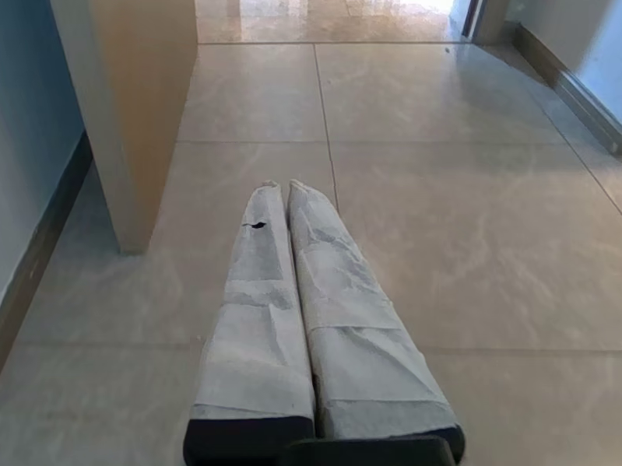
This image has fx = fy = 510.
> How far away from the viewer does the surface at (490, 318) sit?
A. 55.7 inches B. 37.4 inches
B
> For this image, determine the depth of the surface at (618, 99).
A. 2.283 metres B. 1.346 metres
B
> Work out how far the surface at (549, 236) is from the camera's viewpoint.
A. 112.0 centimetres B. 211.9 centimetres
A
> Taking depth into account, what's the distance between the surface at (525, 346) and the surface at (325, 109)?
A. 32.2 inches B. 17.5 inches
A
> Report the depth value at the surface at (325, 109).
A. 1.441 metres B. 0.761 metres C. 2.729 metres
A
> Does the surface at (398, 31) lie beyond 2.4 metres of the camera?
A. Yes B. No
B
